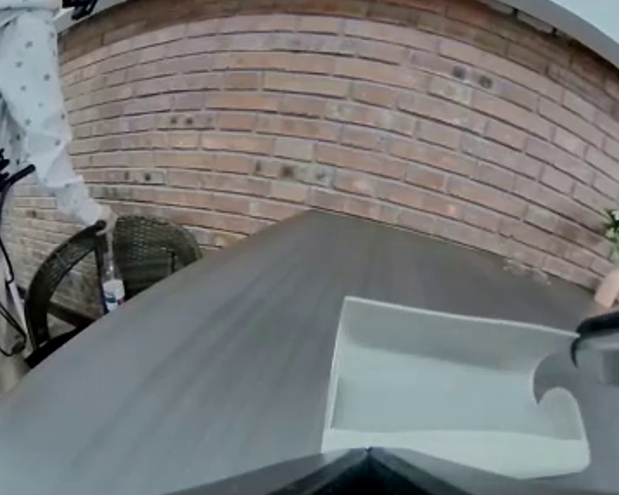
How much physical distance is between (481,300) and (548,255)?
0.543 metres

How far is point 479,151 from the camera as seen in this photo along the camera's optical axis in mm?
600

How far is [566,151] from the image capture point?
52.0cm

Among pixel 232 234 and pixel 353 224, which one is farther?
pixel 232 234

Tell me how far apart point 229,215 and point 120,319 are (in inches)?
26.29

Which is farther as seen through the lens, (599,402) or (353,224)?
(353,224)

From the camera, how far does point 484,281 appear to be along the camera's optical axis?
0.393m

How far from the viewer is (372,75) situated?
25.00 inches

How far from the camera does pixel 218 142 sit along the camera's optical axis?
2.581ft

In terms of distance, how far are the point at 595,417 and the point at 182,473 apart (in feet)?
0.991

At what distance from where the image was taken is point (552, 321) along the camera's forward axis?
0.279 metres

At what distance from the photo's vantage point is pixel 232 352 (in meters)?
0.169

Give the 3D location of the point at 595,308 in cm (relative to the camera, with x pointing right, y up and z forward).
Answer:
(66.3, -10.0, 38.2)

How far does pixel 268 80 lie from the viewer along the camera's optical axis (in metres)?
0.708

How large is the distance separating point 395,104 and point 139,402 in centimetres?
75.0

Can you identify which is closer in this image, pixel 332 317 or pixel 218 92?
pixel 332 317

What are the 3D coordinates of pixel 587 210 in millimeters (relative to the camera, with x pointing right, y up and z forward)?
(786, 169, 525)

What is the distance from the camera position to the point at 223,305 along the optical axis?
0.737 ft

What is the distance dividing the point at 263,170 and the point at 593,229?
39.31 inches

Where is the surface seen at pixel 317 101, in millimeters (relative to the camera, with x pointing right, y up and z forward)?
(10, 388, 688)

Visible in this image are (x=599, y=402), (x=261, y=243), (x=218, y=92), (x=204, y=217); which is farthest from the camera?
(x=204, y=217)

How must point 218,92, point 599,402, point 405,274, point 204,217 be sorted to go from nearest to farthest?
point 599,402, point 405,274, point 218,92, point 204,217

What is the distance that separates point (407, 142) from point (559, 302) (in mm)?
521
